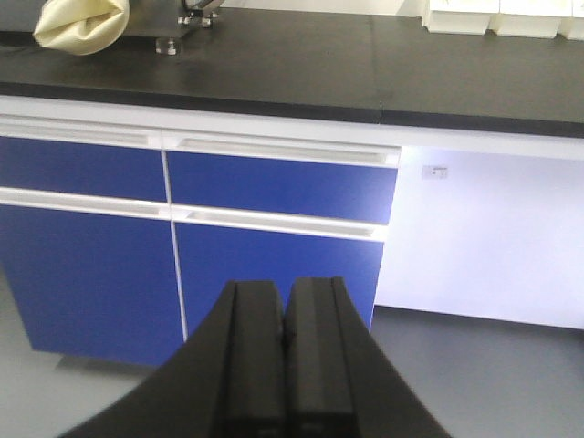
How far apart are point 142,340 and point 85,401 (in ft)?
0.765

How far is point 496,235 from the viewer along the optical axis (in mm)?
1139

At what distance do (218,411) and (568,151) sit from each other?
2.383 feet

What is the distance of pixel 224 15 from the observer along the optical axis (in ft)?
3.949

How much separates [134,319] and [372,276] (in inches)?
20.92

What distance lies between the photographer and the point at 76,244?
35.79 inches

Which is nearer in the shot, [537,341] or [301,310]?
[301,310]

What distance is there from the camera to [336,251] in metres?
0.819

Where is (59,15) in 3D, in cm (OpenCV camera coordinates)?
(-37.3, -30.8, 76.2)

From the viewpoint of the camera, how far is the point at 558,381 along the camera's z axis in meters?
1.114

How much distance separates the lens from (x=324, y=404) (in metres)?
0.073

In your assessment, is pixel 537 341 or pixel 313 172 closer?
pixel 313 172

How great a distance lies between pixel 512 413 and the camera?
1039 mm

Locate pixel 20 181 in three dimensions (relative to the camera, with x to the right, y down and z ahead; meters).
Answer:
(-0.488, -0.033, 0.850)

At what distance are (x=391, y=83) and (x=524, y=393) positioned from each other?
83.1 cm

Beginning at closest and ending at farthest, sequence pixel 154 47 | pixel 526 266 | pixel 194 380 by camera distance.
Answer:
pixel 194 380, pixel 154 47, pixel 526 266

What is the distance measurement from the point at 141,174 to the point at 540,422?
40.05 inches

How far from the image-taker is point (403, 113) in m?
0.663

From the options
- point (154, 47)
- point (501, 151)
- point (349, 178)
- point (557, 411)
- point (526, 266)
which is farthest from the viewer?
point (526, 266)

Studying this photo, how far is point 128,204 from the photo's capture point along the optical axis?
0.842 meters

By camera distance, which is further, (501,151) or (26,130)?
(26,130)

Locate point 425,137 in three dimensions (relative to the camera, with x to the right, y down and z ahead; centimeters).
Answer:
(21.4, -9.2, 67.6)

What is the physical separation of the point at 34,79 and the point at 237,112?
0.344 metres
